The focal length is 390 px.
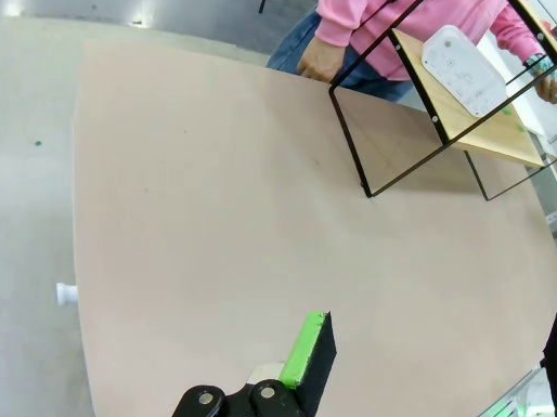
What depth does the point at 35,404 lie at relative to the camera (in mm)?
856

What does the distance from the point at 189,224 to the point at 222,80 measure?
288 mm

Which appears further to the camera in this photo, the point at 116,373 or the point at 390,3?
the point at 390,3

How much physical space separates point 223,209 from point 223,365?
205 millimetres

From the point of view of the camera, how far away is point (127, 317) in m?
0.350

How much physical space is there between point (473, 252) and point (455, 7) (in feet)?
1.761

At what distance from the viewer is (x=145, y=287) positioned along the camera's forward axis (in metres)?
0.383

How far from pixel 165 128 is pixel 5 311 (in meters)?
0.869

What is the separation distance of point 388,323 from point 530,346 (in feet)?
1.646

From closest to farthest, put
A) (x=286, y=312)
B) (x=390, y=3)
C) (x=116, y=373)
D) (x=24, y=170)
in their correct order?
(x=116, y=373), (x=286, y=312), (x=390, y=3), (x=24, y=170)

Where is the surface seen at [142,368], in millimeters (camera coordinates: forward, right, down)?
(334, -129, 151)

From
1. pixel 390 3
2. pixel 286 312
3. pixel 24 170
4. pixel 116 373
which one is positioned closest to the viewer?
pixel 116 373

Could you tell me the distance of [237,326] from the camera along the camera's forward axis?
44.1cm

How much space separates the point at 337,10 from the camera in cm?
65.4

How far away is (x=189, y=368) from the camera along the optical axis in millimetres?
369

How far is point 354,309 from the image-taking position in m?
0.546

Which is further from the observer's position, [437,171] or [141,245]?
[437,171]

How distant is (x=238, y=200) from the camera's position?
1.759 ft

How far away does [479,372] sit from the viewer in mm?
634

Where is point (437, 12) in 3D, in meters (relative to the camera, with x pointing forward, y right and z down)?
(0.698, 0.327, -0.410)

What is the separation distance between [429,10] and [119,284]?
750 millimetres

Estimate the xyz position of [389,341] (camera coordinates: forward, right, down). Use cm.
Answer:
(55.0, 16.8, 20.0)

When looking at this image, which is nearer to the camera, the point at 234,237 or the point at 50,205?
the point at 234,237
